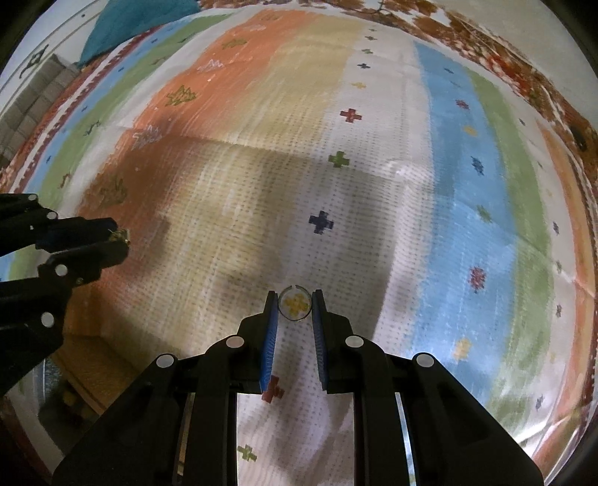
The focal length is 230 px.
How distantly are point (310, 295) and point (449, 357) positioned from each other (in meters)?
0.117

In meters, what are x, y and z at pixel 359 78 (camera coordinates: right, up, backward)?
(0.070, 0.192, -0.208)

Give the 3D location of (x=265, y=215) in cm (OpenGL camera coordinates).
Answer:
(-2.3, 2.0, -15.8)

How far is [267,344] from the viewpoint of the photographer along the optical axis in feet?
0.260

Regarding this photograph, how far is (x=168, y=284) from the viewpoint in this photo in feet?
0.467

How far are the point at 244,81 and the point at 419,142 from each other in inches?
7.70

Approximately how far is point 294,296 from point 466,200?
0.169 meters

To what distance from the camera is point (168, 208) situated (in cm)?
15.9

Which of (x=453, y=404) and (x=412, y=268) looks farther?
(x=412, y=268)

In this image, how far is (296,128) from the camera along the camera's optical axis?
0.181 metres

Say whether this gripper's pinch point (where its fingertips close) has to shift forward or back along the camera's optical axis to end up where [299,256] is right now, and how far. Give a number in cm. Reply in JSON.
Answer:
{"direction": "forward", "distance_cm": 1.9}

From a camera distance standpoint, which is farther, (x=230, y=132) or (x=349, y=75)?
(x=349, y=75)

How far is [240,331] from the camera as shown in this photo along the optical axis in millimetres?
86

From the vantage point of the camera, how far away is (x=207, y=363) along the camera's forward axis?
0.065 m

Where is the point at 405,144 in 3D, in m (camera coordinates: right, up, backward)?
(0.096, 0.090, -0.177)

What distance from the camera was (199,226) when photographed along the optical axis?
15.5 cm

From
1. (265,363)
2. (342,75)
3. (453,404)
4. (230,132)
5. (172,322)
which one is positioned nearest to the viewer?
(453,404)

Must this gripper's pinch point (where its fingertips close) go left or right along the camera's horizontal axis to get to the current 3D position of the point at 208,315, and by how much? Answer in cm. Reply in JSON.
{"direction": "left", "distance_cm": 6.0}

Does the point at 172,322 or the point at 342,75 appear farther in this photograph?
the point at 342,75

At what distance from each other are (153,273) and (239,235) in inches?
2.85

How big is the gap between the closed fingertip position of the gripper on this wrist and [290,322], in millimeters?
15

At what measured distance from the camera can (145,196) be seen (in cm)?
16.1

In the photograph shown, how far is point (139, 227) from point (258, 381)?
156mm

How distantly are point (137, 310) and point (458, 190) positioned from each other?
28.1cm

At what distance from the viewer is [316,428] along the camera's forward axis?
11.1 centimetres

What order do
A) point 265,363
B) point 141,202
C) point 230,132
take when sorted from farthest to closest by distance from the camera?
point 230,132 → point 141,202 → point 265,363

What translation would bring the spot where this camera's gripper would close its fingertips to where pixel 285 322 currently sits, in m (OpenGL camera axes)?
(-0.009, -0.012, -0.007)
